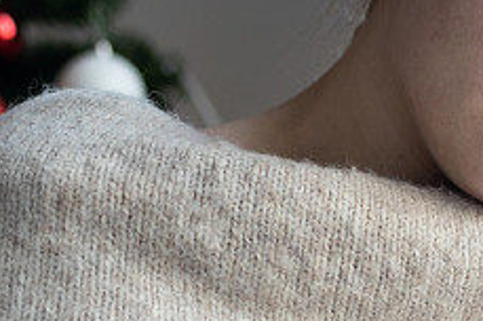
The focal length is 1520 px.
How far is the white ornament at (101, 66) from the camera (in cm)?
179.0
